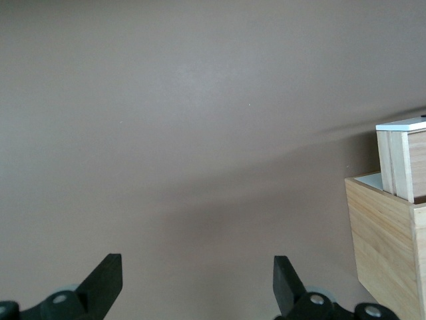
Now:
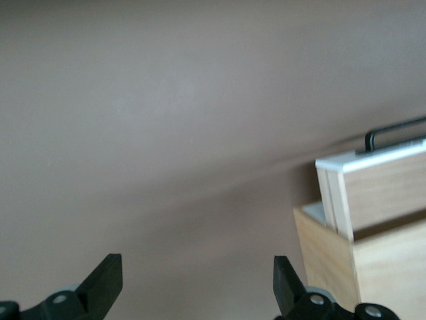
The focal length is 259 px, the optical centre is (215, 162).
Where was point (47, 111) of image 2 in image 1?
[121, 72]
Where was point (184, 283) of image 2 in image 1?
[233, 241]
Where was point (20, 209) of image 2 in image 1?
[94, 159]
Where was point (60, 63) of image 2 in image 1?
[134, 27]
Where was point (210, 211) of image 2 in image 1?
[262, 174]
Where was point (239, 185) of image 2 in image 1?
[293, 151]
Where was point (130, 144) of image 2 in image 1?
[192, 105]
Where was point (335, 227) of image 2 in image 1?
[393, 191]
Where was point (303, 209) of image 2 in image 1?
[357, 179]
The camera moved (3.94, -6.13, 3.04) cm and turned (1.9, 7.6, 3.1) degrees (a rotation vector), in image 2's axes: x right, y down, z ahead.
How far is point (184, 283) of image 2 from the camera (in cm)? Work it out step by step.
In image 1: (233, 241)
Lens distortion: small
Corrected for the turn = (233, 241) rotated by (-1.9, -7.6, -3.1) degrees = (203, 250)
Shift in y = 250 - 283 = -33 px
Pixels from centre = 250 - 162 = 88 px
Depth = (focal length × move down - pixels from centre × move ahead) / shift = (259 × (-6.13) - 88 × 3.04) / (-33) = (-1587.67 - 267.52) / (-33) = -1855.19 / (-33) = 56.2 cm
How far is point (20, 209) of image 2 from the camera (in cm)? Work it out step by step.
In image 1: (94, 159)
Lens distortion: small
Corrected for the turn = (94, 159) rotated by (-1.9, -7.6, -3.1) degrees = (49, 176)
Shift in y = 176 - 209 = -33 px
Pixels from centre = 176 - 162 = 14 px
Depth = (focal length × move down - pixels from centre × move ahead) / shift = (259 × (-6.13) - 14 × 3.04) / (-33) = (-1587.67 - 42.56) / (-33) = -1630.23 / (-33) = 49.4 cm
